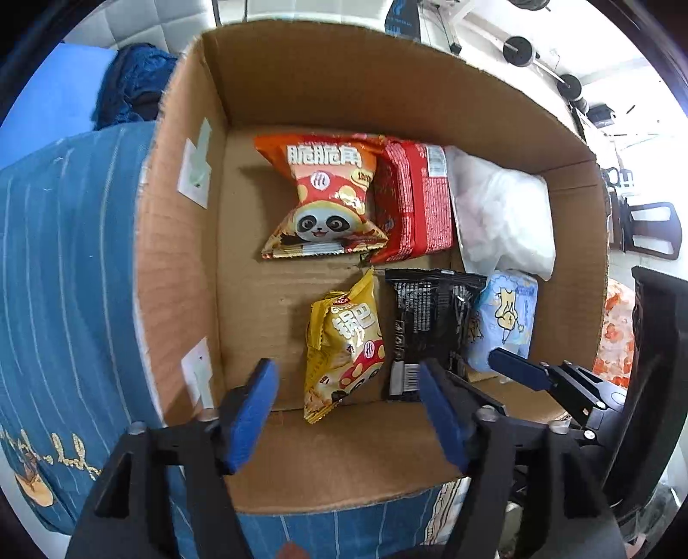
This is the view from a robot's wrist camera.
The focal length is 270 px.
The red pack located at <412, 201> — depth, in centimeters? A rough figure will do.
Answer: 18
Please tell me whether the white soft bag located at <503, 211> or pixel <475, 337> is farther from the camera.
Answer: pixel <475, 337>
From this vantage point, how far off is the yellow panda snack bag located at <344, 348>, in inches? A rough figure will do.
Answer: 6
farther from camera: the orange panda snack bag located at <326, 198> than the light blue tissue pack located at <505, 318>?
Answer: Nope.
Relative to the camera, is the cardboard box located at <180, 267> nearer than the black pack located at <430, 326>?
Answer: Yep.
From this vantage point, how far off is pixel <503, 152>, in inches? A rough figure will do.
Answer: 8
